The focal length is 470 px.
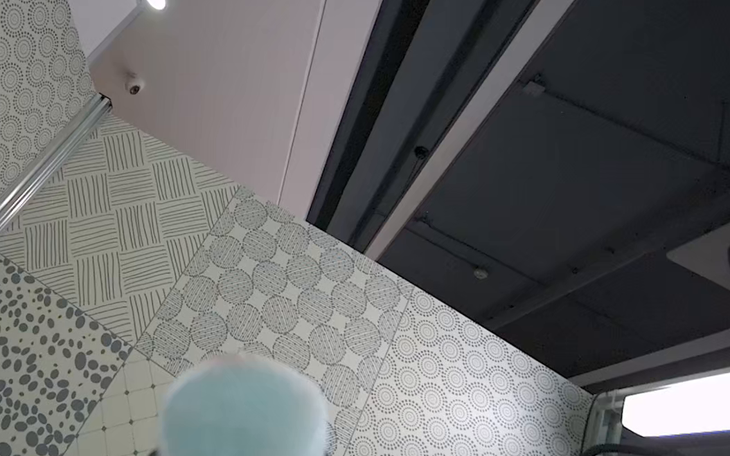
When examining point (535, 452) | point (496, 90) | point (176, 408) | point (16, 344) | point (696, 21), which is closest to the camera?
point (176, 408)

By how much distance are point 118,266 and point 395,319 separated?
0.50 meters

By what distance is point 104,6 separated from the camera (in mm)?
909

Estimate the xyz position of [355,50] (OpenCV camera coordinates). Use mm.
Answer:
(-62, -776, 2218)

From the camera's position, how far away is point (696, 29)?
2.45m

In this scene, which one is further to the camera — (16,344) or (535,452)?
(535,452)

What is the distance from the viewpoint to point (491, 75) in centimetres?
198.7

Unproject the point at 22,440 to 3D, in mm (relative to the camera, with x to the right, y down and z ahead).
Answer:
(-504, 301, 597)

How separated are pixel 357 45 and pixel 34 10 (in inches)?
67.07

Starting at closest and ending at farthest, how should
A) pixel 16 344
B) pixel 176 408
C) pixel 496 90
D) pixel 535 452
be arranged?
1. pixel 176 408
2. pixel 16 344
3. pixel 535 452
4. pixel 496 90

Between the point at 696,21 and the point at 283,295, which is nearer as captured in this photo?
the point at 283,295

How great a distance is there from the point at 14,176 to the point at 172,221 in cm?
31.0

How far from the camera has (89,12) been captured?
2.830ft

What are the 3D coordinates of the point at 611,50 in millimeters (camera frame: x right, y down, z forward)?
(1139, -820, 2664)

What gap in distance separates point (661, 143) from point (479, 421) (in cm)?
260.8

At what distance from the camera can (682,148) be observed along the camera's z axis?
2947 mm

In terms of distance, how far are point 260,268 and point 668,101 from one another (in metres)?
2.60

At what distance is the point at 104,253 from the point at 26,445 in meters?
0.31

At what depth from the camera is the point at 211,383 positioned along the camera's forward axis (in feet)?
0.22

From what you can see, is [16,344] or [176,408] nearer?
[176,408]

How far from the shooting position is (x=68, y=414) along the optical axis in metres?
0.63

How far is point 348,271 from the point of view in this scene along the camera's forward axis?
0.87 m

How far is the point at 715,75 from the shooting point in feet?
8.50
